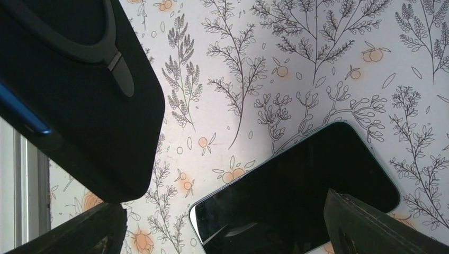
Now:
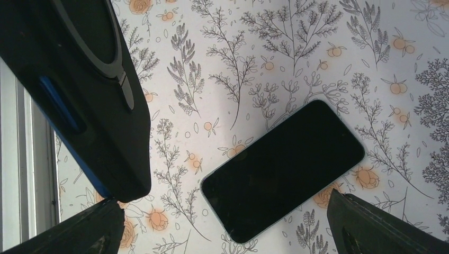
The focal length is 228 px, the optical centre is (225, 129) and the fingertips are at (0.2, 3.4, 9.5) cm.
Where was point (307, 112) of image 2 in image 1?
[326, 135]
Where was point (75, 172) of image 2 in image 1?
[65, 179]
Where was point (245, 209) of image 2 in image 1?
[238, 247]
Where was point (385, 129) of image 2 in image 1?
[435, 167]
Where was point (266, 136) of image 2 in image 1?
[271, 161]
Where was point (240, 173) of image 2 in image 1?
[234, 204]
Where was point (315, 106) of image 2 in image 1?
[338, 129]
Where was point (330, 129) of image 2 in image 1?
[354, 162]
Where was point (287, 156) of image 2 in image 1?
[294, 191]
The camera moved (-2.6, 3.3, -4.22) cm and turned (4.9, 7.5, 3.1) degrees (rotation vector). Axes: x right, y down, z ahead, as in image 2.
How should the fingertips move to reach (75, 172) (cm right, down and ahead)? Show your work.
Match in image 1: (65, 179)
Lens distortion: small
Corrected for the turn = (65, 179) rotated by (-4.9, -7.5, -3.1) degrees = (14, 218)
Parallax in x = 14 - 75 = -61 px
Pixels from centre = 14 - 225 = -211 px
Depth = (focal length × move right - pixels from centre × move ahead) / parallax = (228 × (-2.6) - (-211) × (-4.22)) / (-61) = (-592.8 - 890.42) / (-61) = -1483.22 / (-61) = 24.3 cm
Right of the camera ≈ -16.2 cm
Down from the camera ≈ 4.7 cm
From the fingertips = (right, down, depth) - fingertips = (-16.2, 4.7, 24.3) - (0.2, 3.4, 9.5) = (-16.4, 1.3, 14.8) cm
Between the fingers? no
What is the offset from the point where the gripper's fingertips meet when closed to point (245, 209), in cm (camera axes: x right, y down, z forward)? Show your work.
Match in image 1: (238, 247)
Lens distortion: small
Corrected for the turn = (238, 247) rotated by (-4.9, -7.5, -3.1) degrees = (215, 273)
Parallax in y = 273 - 209 = 64 px
Pixels from centre = 273 - 129 = 144 px
Depth = (focal length × move down - pixels from centre × move ahead) / parallax = (228 × 3.3 - 144 × (-4.22)) / 64 = (752.4 - (-607.68)) / 64 = 1360.08 / 64 = 21.3 cm
Right of the camera = (x - centre x) × depth / focal length = (245 - 225) × 21.3 / 228 = 1.9 cm
Down from the camera = (y - centre y) × depth / focal length = (209 - 129) × 21.3 / 228 = 7.5 cm
From the fingertips = (right, down, depth) - fingertips = (1.9, 7.5, 21.3) - (0.2, 3.4, 9.5) = (1.7, 4.1, 11.8) cm
Between the fingers? no
